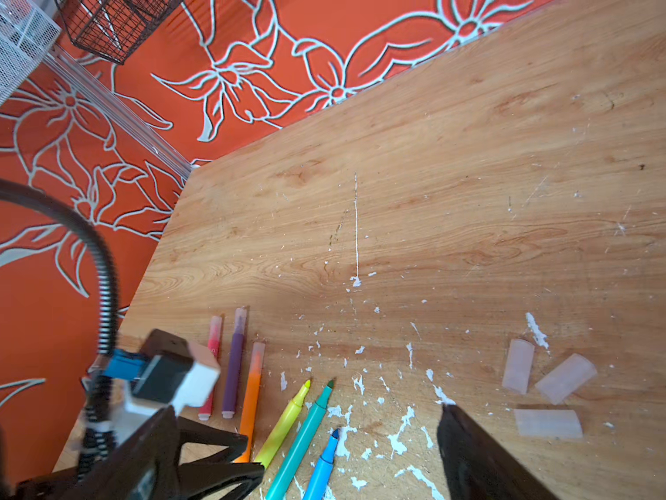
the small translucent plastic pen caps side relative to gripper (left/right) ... Right.
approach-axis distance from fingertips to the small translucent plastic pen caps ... 0.105 meters.
